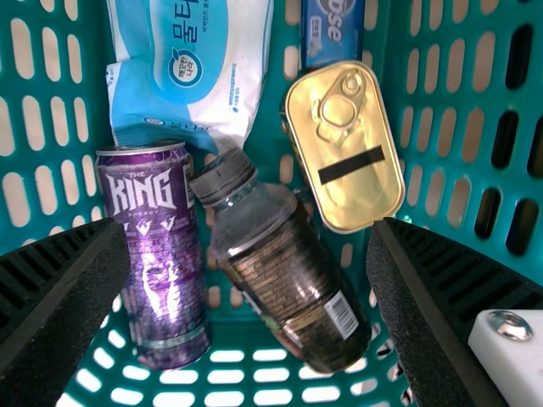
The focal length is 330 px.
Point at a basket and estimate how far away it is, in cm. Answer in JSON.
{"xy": [458, 51], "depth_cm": 16.6}
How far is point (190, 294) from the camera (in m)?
0.220
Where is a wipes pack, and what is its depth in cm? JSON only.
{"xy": [190, 69], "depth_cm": 18.3}
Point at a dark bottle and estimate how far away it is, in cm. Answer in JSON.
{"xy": [284, 281], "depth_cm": 19.6}
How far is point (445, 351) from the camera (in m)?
0.065
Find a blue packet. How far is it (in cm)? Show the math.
Location: (331, 30)
Opposite edges: (301, 35), (362, 35)
Size in the image = 362 − 301 = 61 px
Real size ≈ 3.8 cm
Depth = focal length × real size / size in the image = 330 × 3.8 / 61 = 20.6 cm
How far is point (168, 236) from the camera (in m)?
0.201
